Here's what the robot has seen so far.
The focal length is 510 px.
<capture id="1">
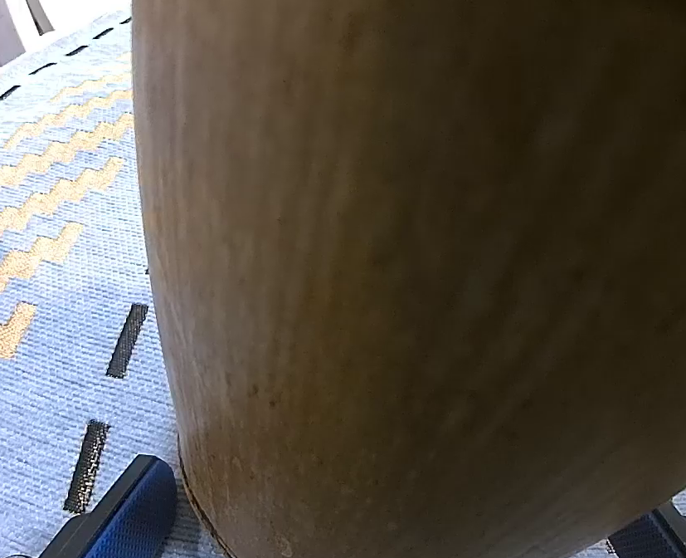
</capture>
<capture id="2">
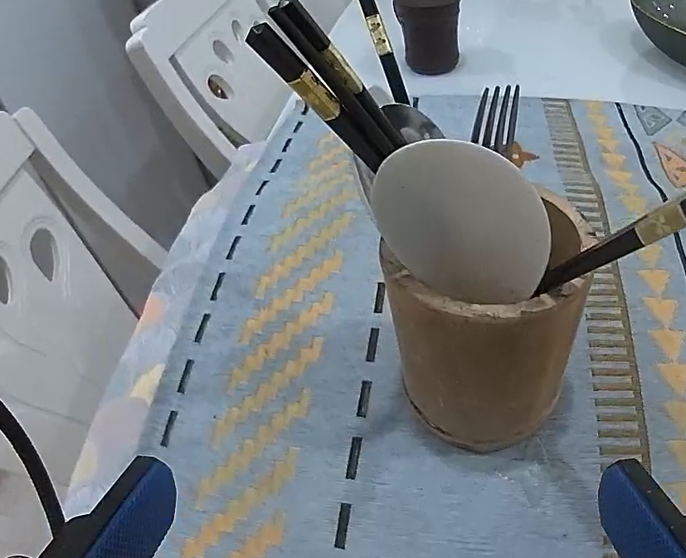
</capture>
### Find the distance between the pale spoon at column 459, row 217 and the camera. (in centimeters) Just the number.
16.5

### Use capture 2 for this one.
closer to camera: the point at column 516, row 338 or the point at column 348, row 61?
point at column 516, row 338

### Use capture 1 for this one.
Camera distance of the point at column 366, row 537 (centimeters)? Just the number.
6.0

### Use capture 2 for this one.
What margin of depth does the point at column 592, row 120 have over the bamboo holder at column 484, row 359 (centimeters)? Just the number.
26.8

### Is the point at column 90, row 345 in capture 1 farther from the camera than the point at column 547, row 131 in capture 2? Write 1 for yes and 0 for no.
0

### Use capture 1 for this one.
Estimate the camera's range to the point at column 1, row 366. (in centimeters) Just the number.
11.9

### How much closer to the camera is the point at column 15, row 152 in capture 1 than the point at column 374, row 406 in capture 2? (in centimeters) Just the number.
11.7

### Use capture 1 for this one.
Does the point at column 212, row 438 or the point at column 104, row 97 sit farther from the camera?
point at column 104, row 97

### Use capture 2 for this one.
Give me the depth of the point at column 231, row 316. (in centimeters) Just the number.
36.2

